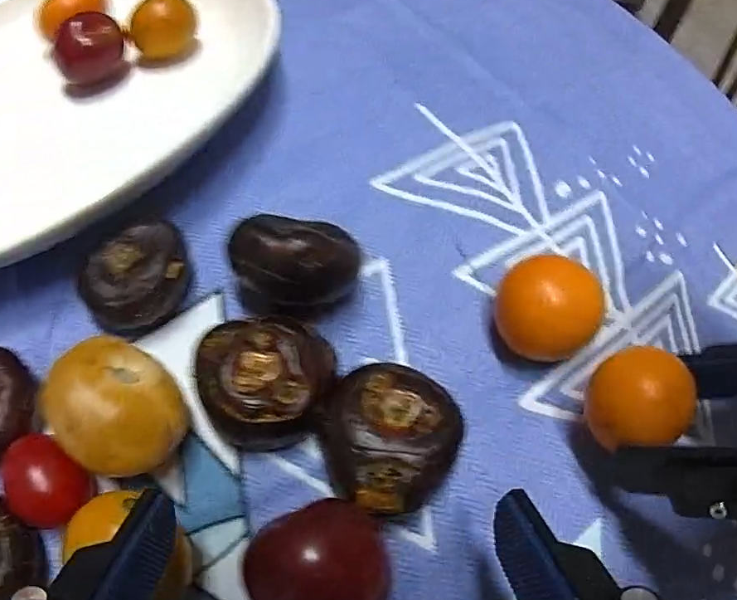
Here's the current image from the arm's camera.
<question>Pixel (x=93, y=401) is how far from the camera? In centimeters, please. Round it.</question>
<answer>Depth: 12 centimeters.</answer>
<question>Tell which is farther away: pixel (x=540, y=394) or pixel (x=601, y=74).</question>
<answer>It would be pixel (x=601, y=74).</answer>
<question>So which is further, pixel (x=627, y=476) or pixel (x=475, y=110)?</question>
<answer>pixel (x=475, y=110)</answer>
